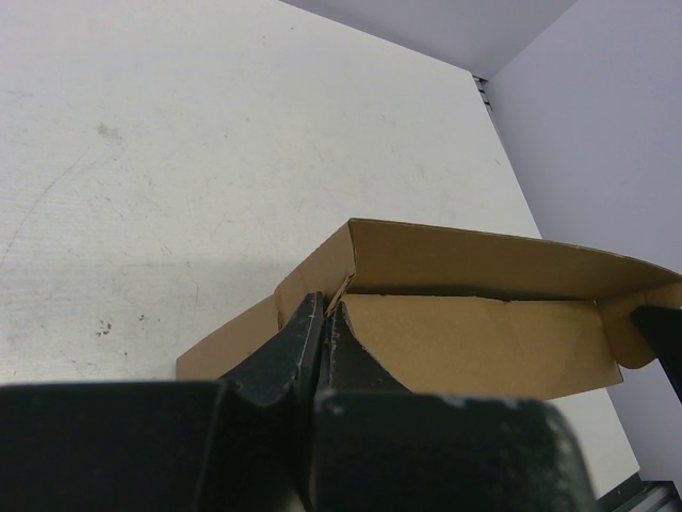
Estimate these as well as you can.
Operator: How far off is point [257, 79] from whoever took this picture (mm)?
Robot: 462 millimetres
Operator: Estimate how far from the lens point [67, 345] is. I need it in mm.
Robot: 279 millimetres
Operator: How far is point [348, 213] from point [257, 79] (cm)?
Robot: 18.1 centimetres
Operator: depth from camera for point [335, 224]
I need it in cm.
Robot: 43.8 centimetres
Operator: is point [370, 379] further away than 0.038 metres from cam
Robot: yep
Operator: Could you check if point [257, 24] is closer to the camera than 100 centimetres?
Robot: yep
